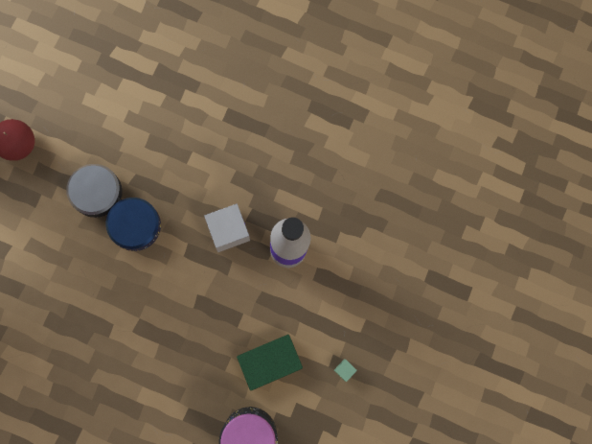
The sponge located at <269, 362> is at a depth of 1.19 m.
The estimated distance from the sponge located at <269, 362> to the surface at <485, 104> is 0.58 m.
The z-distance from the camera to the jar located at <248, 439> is 1.09 m.
